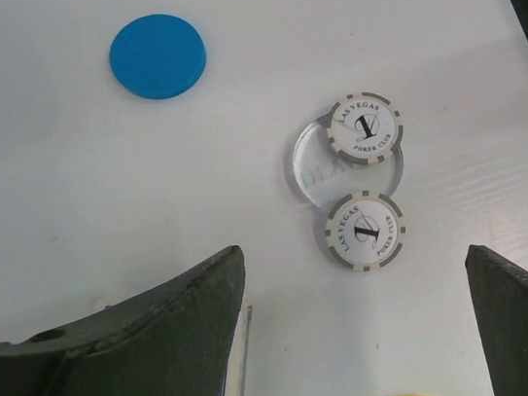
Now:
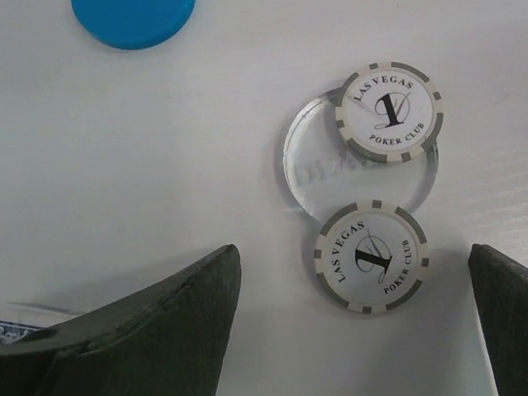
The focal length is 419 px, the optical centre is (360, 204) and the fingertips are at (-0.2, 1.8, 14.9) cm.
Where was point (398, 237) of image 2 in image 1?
[382, 215]
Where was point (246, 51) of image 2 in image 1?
[251, 93]
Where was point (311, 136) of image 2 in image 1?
[310, 151]
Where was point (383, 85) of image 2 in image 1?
[358, 109]
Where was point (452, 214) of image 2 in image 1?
[417, 195]
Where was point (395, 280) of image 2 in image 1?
[383, 245]
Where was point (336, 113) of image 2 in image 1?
[328, 132]
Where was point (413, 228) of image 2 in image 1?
[392, 207]
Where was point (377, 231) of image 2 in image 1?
[367, 212]
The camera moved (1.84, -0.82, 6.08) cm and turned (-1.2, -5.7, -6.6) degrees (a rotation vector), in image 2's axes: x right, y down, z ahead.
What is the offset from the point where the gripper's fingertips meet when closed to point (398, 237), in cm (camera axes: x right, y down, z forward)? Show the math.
Match in image 1: (382, 215)
Lens distortion: small
With the camera's turn undone = (382, 215) rotated by (1.2, 5.7, 6.6) degrees = (423, 211)
Disparity in y = 211 − 237 = -26 px
Pixels from centre = 211 − 204 = 7 px
Depth = (focal length × move down − pixels from centre × move ahead) / disparity = (419 × (-0.82) − 7 × 6.08) / (-26) = (-343.58 − 42.56) / (-26) = -386.14 / (-26) = 14.9 cm
Right of the camera = (x − centre x) × depth / focal length = (398 − 360) × 14.9 / 419 = 1.4 cm
Down from the camera = (y − centre y) × depth / focal length = (237 − 204) × 14.9 / 419 = 1.2 cm
From the fingertips = (right, down, depth) − fingertips = (1.4, 1.2, 14.9) − (-0.2, 1.8, 14.9) = (1.6, -0.6, 0.0) cm
Would closing now pinch that exact spot? yes
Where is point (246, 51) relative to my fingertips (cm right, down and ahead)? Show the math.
Match in image 1: (251, 93)
Lens distortion: small
With the camera's turn undone = (251, 93) rotated by (1.2, 5.7, 6.6) degrees = (308, 76)
Disparity in x = 308 − 246 = 62 px
Pixels from centre = 308 − 360 = -52 px
Depth = (focal length × move right − pixels from centre × move ahead) / disparity = (419 × 1.84 − (-52) × 6.08) / 62 = (770.96 − (-316.16)) / 62 = 1087.12 / 62 = 17.5 cm
Right of the camera = (x − centre x) × depth / focal length = (246 − 360) × 17.5 / 419 = -4.8 cm
Down from the camera = (y − centre y) × depth / focal length = (51 − 204) × 17.5 / 419 = -6.4 cm
From the fingertips = (right, down, depth) − fingertips = (-4.8, -6.4, 17.5) − (-0.2, 1.8, 14.9) = (-4.6, -8.2, 2.6) cm
Would closing now pinch that exact spot? no
